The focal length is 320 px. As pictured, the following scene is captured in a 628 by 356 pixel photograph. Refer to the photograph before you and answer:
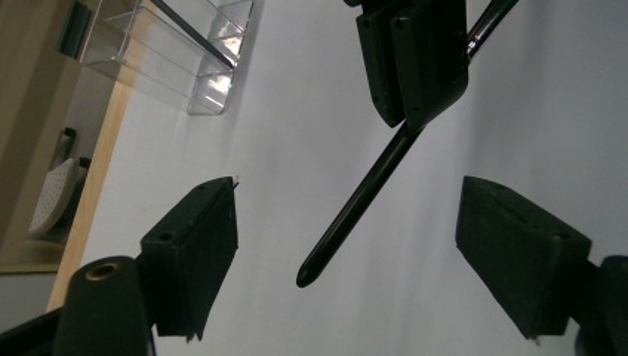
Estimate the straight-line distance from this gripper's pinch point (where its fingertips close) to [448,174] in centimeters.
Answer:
10.5

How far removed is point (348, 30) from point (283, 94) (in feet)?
0.24

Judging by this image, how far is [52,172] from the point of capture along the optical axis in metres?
1.64

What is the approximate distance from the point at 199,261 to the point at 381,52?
3.28 inches

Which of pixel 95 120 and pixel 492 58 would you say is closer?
pixel 492 58

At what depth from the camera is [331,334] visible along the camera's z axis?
205 millimetres

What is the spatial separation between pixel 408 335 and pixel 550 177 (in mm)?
115

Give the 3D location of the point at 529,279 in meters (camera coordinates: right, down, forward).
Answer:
(0.047, 0.022, 0.069)

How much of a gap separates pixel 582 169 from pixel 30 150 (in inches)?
60.66

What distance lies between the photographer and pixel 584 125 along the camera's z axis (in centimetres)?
16.3

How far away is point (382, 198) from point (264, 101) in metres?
0.14

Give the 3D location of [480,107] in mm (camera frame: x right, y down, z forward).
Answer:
(99, -42, 191)

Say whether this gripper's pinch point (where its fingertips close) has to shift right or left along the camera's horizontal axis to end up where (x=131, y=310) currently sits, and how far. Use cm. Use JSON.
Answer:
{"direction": "left", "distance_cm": 4.0}

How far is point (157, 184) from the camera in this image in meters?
0.33

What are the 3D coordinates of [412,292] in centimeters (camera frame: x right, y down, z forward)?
(5.7, 6.7, 18.6)

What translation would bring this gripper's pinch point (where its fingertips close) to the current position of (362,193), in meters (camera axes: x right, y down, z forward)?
(0.008, -0.002, 0.006)

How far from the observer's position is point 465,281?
0.17 meters

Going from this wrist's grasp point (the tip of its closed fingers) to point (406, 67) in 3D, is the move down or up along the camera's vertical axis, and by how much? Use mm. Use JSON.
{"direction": "up", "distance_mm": 41}

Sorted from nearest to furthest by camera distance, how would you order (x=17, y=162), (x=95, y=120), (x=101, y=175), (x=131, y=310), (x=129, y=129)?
(x=131, y=310)
(x=129, y=129)
(x=101, y=175)
(x=17, y=162)
(x=95, y=120)

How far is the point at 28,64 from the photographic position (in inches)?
44.55

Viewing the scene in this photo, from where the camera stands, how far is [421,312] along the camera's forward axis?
181 millimetres

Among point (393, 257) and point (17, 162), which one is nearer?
point (393, 257)

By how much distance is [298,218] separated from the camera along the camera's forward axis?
23.7 cm

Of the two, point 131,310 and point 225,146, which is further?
point 225,146

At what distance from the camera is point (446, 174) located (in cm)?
19.2

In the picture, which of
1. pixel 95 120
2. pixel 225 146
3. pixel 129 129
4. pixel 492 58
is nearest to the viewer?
pixel 492 58
